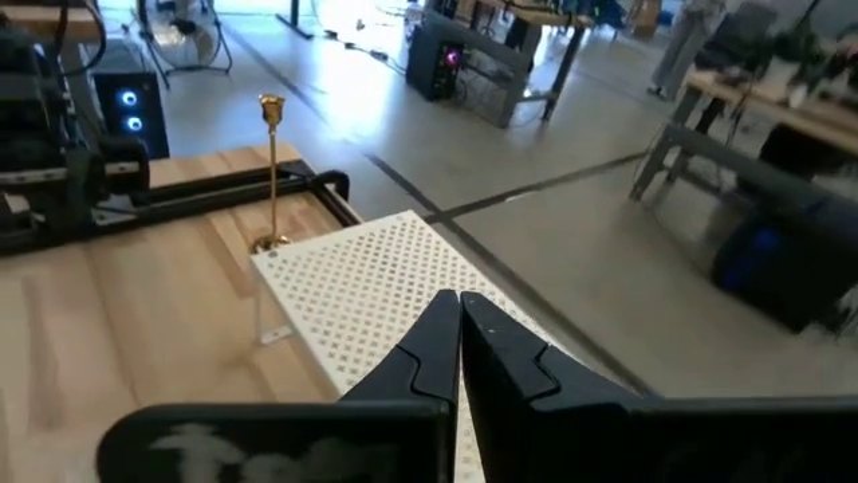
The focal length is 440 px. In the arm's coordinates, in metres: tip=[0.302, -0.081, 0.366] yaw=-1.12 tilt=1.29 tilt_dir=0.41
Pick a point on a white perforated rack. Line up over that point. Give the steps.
White perforated rack: at (355, 279)
Spot straight below the gripper: below the picture
Offset right in the picture ≈ -0.055 m
Offset up in the picture ≈ 0.272 m
Picture right, in the arm's axes = (cos(yaw), sin(yaw)) = (cos(-1.12), sin(-1.12)) = (0.436, -0.900)
Picture up, in the arm's axes = (-sin(yaw), cos(yaw)) = (0.900, 0.436)
Move = offset right × picture right + offset up × picture up = -0.055 × (0.436, -0.900) + 0.272 × (0.900, 0.436) = (0.221, 0.168) m
Target = tip + move = (0.302, -0.081) + (0.221, 0.168) = (0.523, 0.087) m
Length of the move = √(0.221² + 0.168²) = 0.278 m
Lined up already (within 0.02 m)? 0.278 ≥ 0.02, so no
